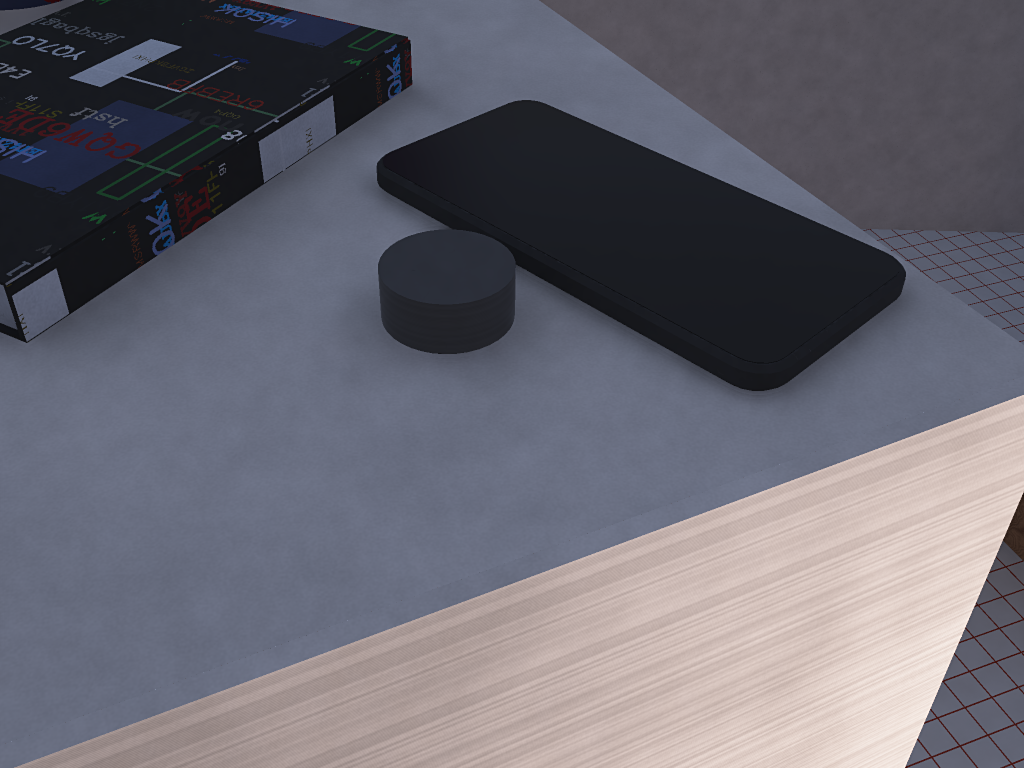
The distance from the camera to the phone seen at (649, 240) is 11.9 inches.
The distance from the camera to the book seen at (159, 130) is 12.9 inches.
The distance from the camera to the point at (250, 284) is 11.7 inches.
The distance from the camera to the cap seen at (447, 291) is 10.6 inches.
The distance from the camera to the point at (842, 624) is 11.5 inches.
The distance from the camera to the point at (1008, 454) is 11.0 inches.
